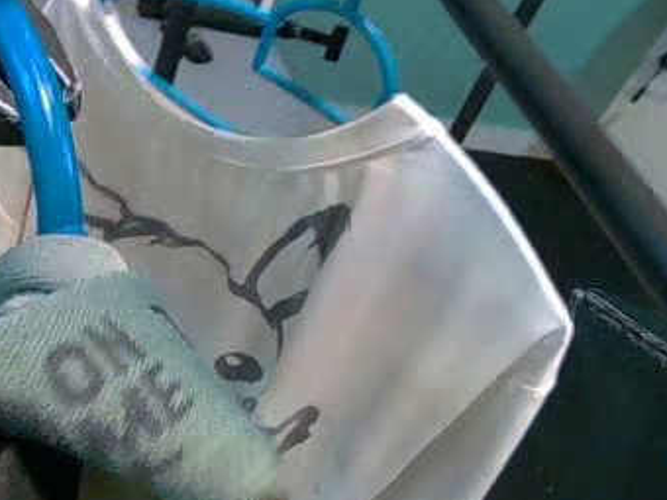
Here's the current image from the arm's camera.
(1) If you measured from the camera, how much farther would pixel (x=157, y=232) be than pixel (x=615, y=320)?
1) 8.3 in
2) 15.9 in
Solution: 2
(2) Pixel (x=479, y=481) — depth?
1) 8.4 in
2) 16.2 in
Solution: 2
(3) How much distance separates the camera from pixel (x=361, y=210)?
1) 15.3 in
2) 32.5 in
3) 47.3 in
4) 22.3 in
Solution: 1
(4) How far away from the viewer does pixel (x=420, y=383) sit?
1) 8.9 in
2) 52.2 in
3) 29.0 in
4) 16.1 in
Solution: 4
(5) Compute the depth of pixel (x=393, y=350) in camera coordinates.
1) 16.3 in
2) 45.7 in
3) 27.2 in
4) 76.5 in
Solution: 1
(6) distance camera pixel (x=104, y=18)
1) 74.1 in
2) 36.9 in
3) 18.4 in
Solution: 3
